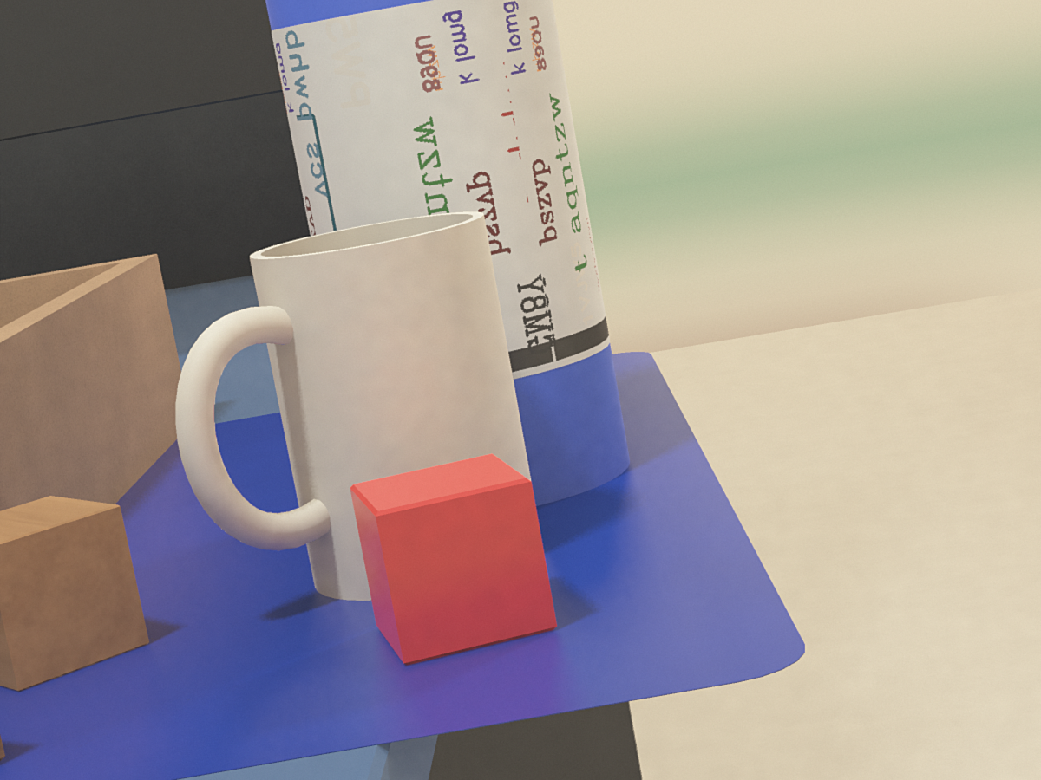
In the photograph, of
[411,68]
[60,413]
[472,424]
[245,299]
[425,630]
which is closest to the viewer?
[425,630]

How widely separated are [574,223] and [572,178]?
0.014 meters

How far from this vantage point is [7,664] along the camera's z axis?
20.96 inches

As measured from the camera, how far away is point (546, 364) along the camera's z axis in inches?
24.88

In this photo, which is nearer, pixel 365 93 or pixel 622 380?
pixel 365 93

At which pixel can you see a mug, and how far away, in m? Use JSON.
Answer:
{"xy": [359, 378], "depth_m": 0.546}

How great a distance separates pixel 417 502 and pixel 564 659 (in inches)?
2.01

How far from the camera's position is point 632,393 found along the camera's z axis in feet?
2.595

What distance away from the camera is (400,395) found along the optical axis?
0.547 meters

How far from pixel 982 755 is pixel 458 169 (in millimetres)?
1740

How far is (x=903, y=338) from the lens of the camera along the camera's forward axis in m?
4.697

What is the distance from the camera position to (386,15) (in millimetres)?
607

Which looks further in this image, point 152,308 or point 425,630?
point 152,308

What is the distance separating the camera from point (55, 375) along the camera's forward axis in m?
0.704

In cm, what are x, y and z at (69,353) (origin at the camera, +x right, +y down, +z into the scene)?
(-15.8, -1.3, 72.7)

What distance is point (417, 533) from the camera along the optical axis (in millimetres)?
492

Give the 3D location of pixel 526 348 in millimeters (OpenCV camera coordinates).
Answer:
(2, -12, 628)

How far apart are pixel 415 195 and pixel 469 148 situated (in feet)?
0.069
